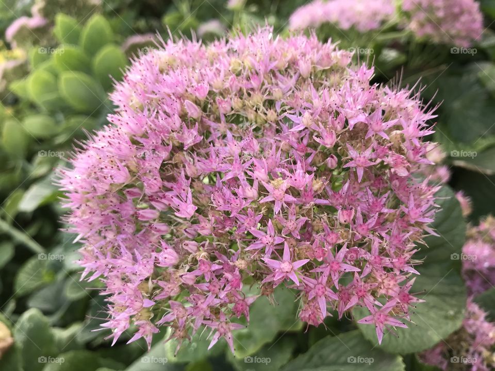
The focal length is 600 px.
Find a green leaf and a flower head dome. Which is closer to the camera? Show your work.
Green leaf: pixel (425, 313), depth ≈ 20.4 cm
Flower head dome: pixel (250, 188), depth ≈ 17.0 cm
Compare the depths: 17.0 < 20.4
Closer: flower head dome
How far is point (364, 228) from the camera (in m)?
0.169
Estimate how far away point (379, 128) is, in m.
0.174
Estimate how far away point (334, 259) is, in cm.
16.6
